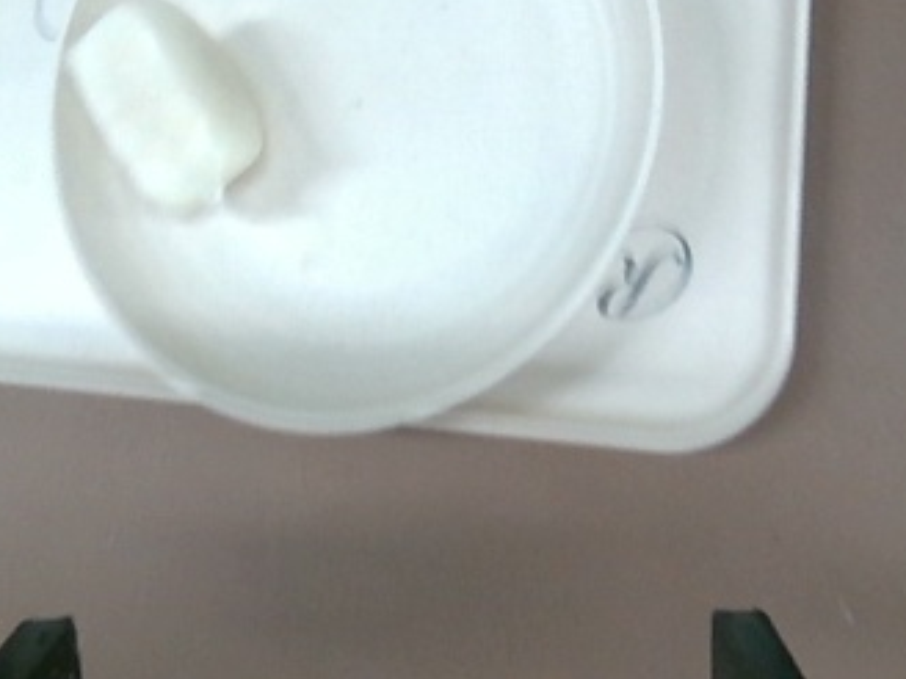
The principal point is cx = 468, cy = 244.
Suppose the camera sits at the origin with axes x right, y up, z backward. Where, in cm, is the bun? Answer: (-8.7, 3.8, -30.5)
